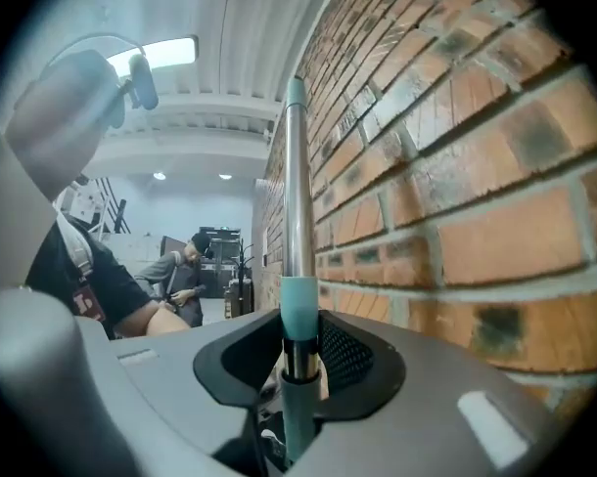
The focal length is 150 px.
* **teal collar pixel:** (298, 305)
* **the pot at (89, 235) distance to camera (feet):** not in the image
* **person position in the image:** (185, 270)
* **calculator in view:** N
